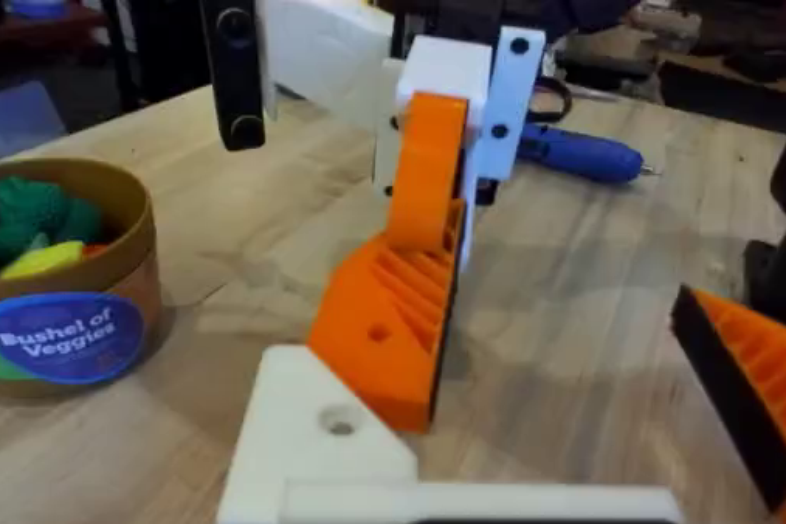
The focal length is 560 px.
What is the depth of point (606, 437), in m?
0.36
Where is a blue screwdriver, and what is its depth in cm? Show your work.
Pixel: (594, 157)
Edges: (584, 175), (592, 137)
Apparent size = sqrt((592 - 584)^2 + (175 - 137)^2) = 39 px
True size ≈ 4.3 cm
Depth = focal length * true size / apparent size = 560 * 4.3 / 39 = 61.7 cm
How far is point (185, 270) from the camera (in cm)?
44.9
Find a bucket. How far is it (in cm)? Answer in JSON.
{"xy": [47, 332], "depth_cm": 29.9}
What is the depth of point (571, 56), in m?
1.45
